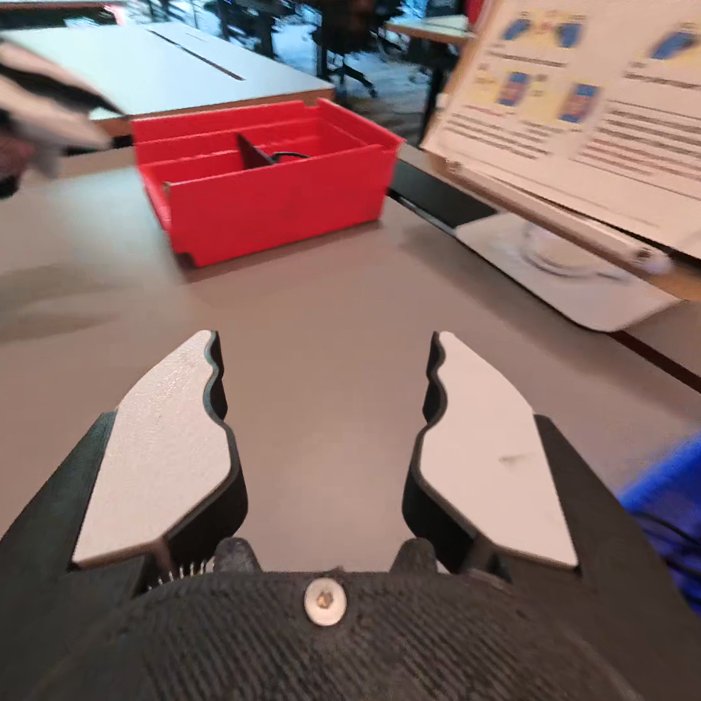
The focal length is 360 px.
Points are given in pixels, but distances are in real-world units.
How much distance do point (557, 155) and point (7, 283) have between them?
0.571 meters

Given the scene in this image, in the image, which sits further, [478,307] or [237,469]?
[478,307]

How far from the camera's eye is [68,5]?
6.194 ft

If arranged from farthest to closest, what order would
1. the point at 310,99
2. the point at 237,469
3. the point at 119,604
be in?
1. the point at 310,99
2. the point at 237,469
3. the point at 119,604

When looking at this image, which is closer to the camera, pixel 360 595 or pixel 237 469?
pixel 360 595

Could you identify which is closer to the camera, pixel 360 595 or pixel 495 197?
pixel 360 595

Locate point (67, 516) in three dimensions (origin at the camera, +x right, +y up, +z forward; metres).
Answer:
(-0.052, -0.030, 0.060)

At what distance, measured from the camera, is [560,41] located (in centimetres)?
33.0

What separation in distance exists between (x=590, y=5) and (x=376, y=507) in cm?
44.0

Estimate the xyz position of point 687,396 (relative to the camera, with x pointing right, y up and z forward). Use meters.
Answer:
(0.291, -0.041, 0.335)

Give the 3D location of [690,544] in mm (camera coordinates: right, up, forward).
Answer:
(215, -124, 244)

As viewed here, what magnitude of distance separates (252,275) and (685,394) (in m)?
0.433

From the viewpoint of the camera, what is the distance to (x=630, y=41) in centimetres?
30.0

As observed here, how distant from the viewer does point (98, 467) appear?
69 millimetres

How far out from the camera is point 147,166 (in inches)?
18.39

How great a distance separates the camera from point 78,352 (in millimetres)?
311

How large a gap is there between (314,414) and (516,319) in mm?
242

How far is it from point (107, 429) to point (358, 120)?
533mm

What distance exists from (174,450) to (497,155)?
1.310 ft

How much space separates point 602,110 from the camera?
1.022ft

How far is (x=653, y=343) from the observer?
0.378 m

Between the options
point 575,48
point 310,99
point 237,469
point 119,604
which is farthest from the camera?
point 310,99

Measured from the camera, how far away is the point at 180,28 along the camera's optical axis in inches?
52.22
